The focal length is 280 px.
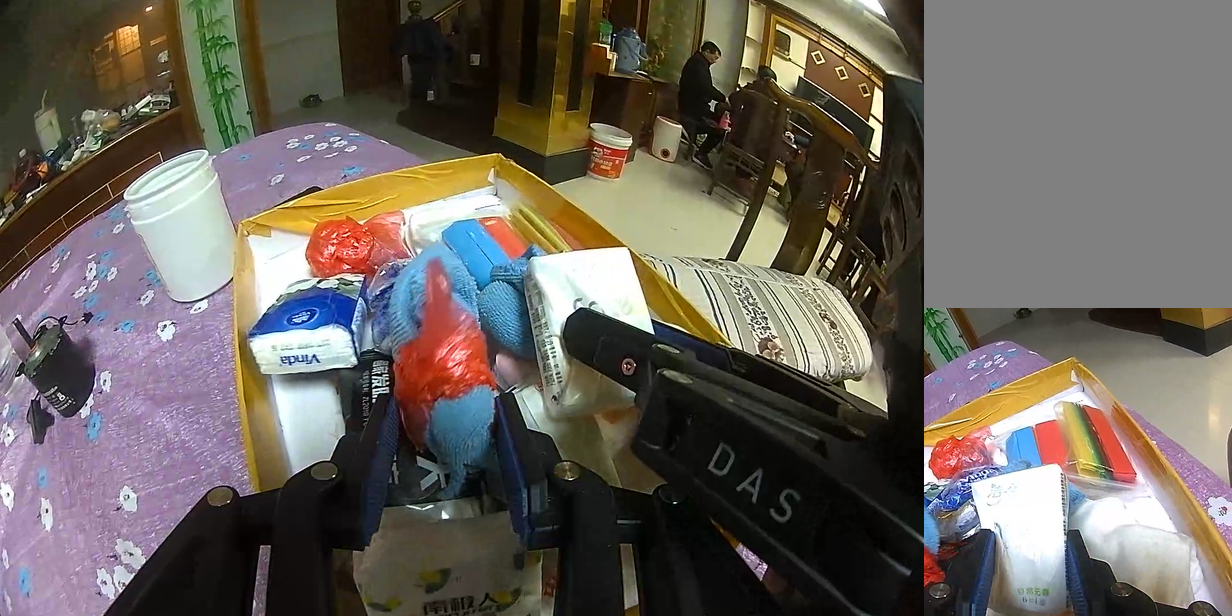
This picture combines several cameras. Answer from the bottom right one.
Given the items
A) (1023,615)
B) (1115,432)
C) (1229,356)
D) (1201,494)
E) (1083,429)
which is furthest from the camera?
(1229,356)

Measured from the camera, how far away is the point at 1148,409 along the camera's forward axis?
5.045 feet

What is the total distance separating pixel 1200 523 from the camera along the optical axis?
0.128 meters

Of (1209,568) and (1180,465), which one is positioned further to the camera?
(1180,465)

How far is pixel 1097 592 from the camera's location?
0.266 feet

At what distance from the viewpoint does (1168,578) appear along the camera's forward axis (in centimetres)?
11.1

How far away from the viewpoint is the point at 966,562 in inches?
3.46

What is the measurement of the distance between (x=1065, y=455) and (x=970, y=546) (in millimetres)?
108

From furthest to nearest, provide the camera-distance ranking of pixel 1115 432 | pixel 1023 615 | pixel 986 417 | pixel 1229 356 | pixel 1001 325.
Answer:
pixel 1001 325 > pixel 1229 356 > pixel 986 417 > pixel 1115 432 > pixel 1023 615

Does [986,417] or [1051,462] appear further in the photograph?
[986,417]

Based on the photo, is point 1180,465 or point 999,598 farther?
point 1180,465

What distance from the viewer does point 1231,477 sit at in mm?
470

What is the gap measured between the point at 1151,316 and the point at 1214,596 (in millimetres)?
2670

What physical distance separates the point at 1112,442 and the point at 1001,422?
5.87 inches

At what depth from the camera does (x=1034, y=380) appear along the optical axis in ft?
0.942

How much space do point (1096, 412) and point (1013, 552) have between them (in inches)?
5.84

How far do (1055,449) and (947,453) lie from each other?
0.114 m

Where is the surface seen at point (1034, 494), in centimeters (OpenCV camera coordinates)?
(-1.9, 1.4, 11.9)

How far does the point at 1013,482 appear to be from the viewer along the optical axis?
122 millimetres

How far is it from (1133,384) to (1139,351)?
0.492m

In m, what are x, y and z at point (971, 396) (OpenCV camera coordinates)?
(-0.170, -0.107, 0.422)

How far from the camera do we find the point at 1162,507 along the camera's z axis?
0.588 feet

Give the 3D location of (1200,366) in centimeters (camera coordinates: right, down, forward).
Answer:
(86.6, -64.2, 170.6)
